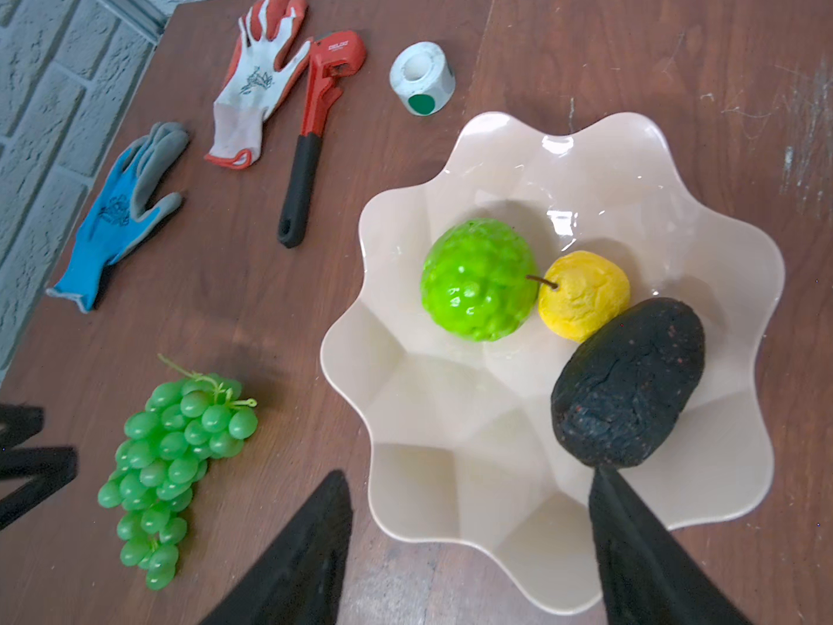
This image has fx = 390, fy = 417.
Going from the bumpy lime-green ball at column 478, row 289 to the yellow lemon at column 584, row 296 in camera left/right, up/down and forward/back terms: 5.8 cm to the right, 0.3 cm down and 0.4 cm back.
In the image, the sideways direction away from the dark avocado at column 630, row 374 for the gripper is left.
